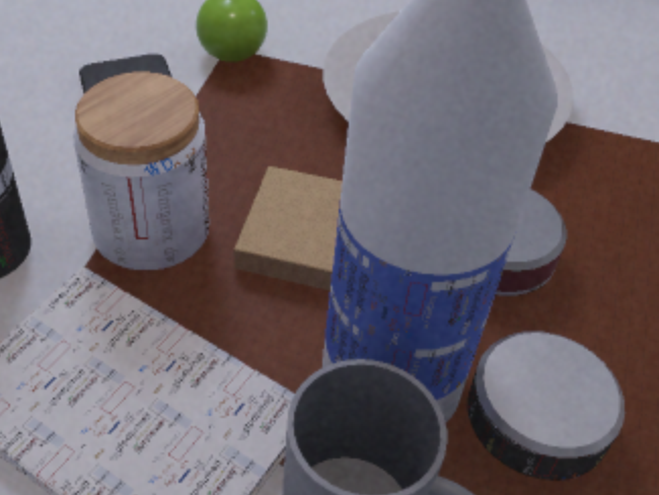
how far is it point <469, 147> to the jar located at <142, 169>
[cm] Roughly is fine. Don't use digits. Twenty-four centimetres.
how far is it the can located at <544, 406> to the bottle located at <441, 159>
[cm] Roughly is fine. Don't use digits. Twenty-one centimetres.
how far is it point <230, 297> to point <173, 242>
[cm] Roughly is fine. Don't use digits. Five centimetres.
